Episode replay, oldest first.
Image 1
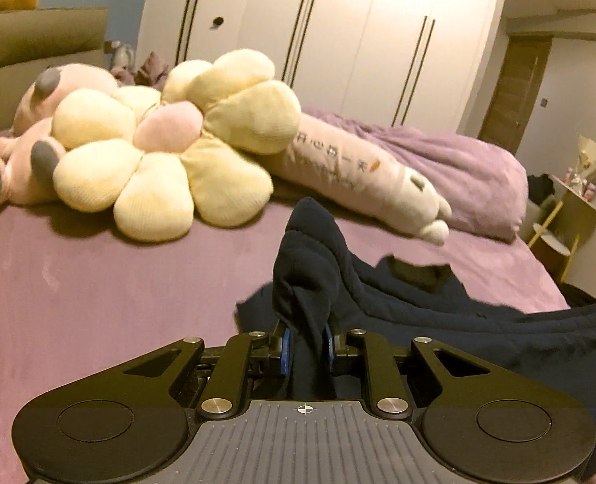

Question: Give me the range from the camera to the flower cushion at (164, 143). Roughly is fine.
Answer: Approx. 0.5 metres

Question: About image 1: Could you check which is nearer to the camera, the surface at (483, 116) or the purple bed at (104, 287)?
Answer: The purple bed at (104, 287)

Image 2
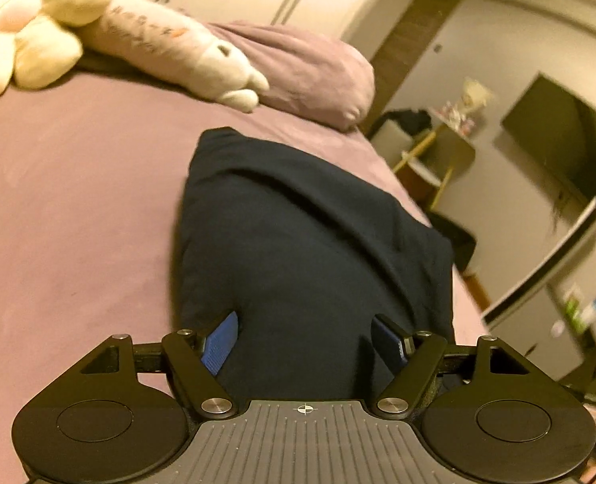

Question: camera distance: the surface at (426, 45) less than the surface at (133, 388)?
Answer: No

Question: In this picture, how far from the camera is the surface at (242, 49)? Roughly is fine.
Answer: Approx. 0.6 metres

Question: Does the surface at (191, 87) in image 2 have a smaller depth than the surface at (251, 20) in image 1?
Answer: Yes

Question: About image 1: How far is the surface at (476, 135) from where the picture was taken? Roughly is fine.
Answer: Approx. 3.2 metres

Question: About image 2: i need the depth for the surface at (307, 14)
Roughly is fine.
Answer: Approx. 1.6 metres

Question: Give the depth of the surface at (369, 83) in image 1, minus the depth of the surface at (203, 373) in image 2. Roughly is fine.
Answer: 1.7 metres

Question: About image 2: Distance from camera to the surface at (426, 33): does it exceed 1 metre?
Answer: Yes

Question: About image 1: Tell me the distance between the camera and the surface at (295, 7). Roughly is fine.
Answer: Approx. 1.5 metres

